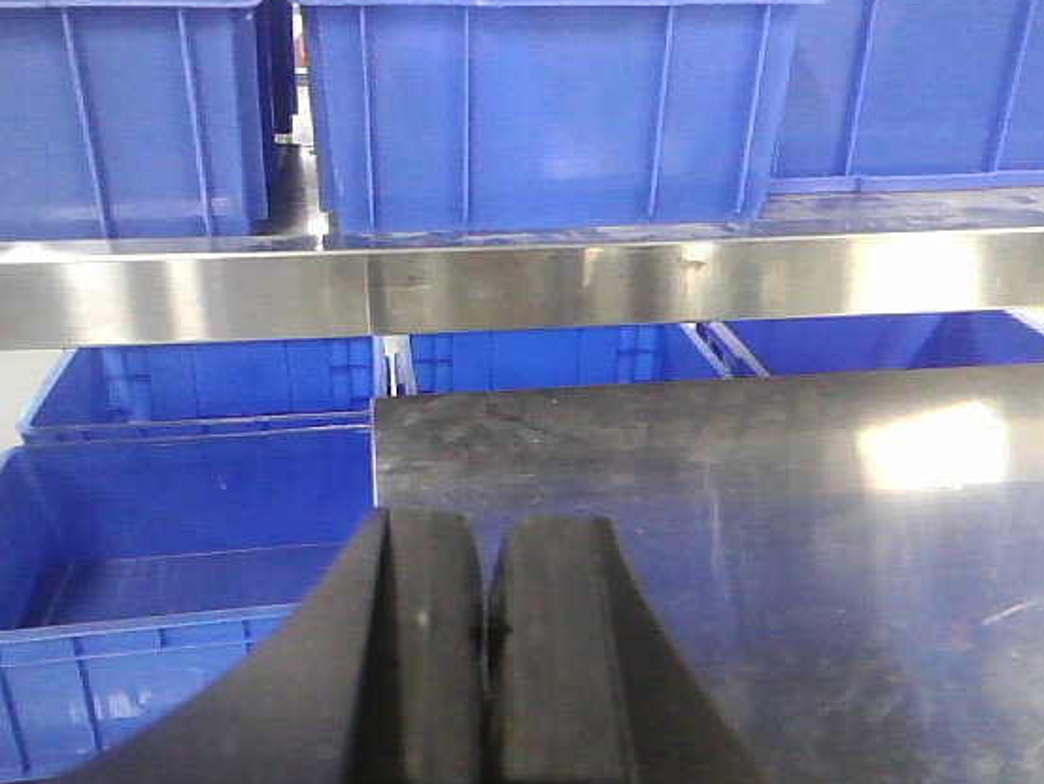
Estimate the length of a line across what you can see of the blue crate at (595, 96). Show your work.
Actual size ≈ 31.9 cm
Edges: (312, 96), (782, 96)
Size in the image = 782 - 312 = 470 px
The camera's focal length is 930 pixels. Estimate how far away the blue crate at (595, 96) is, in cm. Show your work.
Depth = focal length · actual size / size in the image = 930 · 31.9 / 470 = 63.1 cm
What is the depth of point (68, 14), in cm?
54.7
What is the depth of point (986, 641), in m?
0.41
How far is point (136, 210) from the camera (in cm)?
61.1
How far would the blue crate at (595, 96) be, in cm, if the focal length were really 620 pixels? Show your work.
Depth = focal length · actual size / size in the image = 620 · 31.9 / 470 = 42.1 cm
